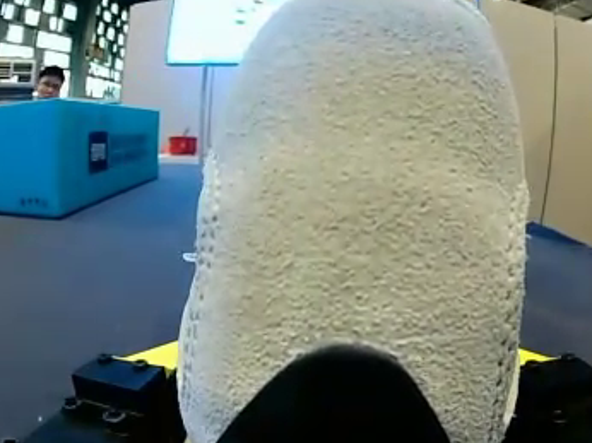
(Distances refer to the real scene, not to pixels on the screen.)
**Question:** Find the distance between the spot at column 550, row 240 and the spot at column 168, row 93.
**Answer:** 233.8 centimeters

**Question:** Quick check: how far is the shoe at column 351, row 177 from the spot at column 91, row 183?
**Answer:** 48.9 centimeters

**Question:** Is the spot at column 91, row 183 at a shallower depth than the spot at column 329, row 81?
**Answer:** no

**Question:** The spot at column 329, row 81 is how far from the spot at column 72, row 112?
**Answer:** 44.2 centimeters

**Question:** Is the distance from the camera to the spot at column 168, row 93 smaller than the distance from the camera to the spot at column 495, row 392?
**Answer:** no

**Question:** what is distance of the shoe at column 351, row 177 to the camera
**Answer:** 5.2 centimeters

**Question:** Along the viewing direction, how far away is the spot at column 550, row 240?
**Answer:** 36.2 centimeters

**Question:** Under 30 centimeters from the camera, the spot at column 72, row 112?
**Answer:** no

